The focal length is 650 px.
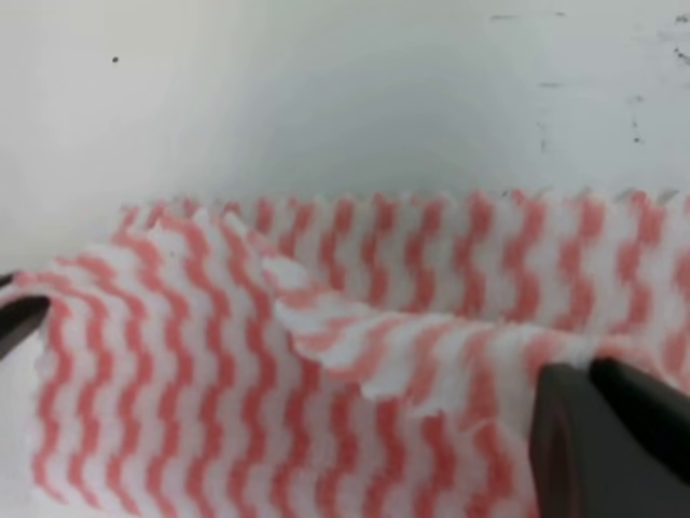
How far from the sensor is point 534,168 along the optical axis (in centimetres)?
18.6

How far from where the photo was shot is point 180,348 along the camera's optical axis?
7.23 inches

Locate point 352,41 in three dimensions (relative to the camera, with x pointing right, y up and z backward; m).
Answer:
(0.006, 0.077, -0.214)

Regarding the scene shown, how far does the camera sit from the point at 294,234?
204 millimetres

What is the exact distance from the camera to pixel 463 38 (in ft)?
0.66

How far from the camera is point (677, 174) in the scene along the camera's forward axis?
174 millimetres

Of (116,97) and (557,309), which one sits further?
(116,97)

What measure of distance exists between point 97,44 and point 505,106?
0.16 metres

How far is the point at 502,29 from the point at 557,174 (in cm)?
4.9

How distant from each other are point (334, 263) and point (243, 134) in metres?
0.06

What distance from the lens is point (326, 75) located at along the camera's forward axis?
0.21 m

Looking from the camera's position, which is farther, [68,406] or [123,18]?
[123,18]

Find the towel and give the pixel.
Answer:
(356,336)

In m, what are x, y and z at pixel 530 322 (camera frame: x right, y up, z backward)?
(0.053, -0.012, -0.176)

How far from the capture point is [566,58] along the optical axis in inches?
7.44

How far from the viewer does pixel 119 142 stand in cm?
23.9

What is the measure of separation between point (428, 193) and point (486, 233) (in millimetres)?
22

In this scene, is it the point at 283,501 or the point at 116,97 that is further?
the point at 116,97
